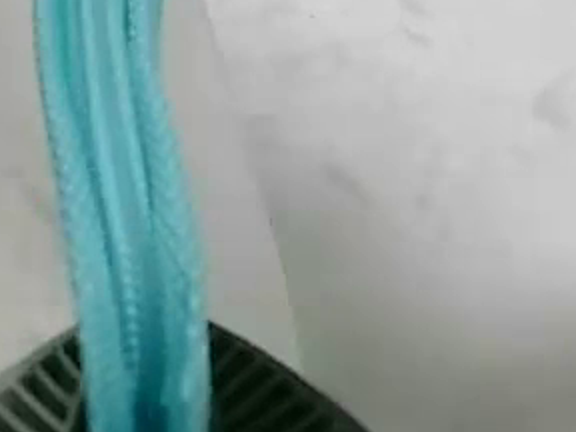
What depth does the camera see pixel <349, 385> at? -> 32.0 centimetres or so.
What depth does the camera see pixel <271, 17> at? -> 36.8 centimetres or so.
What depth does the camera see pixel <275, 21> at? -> 36.7 centimetres or so.
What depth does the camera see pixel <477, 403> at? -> 31.1 centimetres or so.
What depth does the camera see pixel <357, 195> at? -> 33.9 centimetres or so.
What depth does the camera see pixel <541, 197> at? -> 32.6 centimetres or so.
